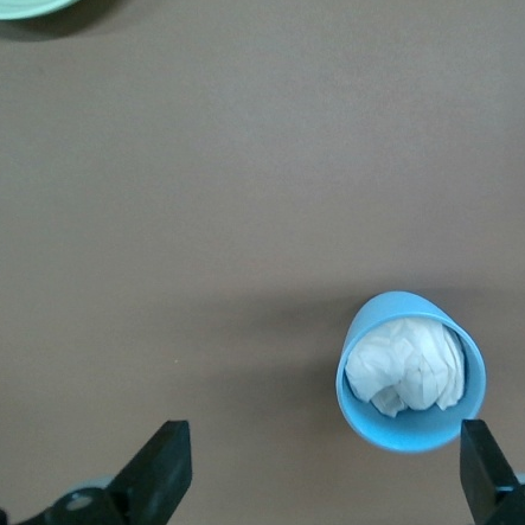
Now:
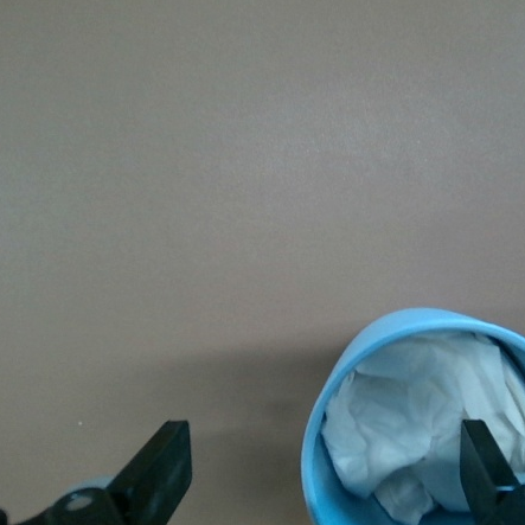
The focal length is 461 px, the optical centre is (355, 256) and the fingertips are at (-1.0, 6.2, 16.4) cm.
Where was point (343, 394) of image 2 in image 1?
[354, 345]
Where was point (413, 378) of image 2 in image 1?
[394, 337]
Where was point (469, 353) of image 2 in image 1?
[428, 325]
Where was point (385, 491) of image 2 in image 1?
[377, 398]
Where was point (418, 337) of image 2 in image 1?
[400, 317]
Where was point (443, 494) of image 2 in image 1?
[411, 401]
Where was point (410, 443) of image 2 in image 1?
[392, 373]
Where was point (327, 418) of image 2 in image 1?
[347, 361]
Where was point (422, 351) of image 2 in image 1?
[400, 322]
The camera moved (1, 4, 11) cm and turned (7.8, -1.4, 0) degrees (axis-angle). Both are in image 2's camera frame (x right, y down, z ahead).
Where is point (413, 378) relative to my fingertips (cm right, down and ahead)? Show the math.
Same point in image 1: (394, 337)
Lens distortion: small, but the shift is too small to rely on once the turn is undone
Estimated depth ~ 15.1 cm
Right of the camera = (x - centre x) * depth / focal length = (413 - 355) * 15.1 / 461 = 1.9 cm
Down from the camera = (y - centre y) * depth / focal length = (378 - 256) * 15.1 / 461 = 4.0 cm
From the fingertips = (right, down, depth) - fingertips = (1.9, 4.0, 15.1) - (-1.0, 6.2, 16.4) = (2.9, -2.2, -1.3) cm
If I closed now, would that point be between the fingertips? no
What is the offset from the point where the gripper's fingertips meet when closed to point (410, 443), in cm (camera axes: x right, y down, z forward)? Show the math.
Same point in image 1: (392, 373)
Lens distortion: small
With the camera's turn undone = (392, 373) rotated by (-7.8, 1.4, 0) degrees = (405, 443)
Disparity in x = 405 - 410 = -5 px, too small to triangulate
Estimated depth ~ 14.8 cm
Right of the camera = (x - centre x) * depth / focal length = (410 - 355) * 14.8 / 461 = 1.8 cm
Down from the camera = (y - centre y) * depth / focal length = (443 - 256) * 14.8 / 461 = 6.0 cm
From the fingertips = (right, down, depth) - fingertips = (1.8, 6.0, 14.8) - (-1.0, 6.2, 16.4) = (2.8, -0.2, -1.6) cm
If I closed now, would that point be between the fingertips? maybe
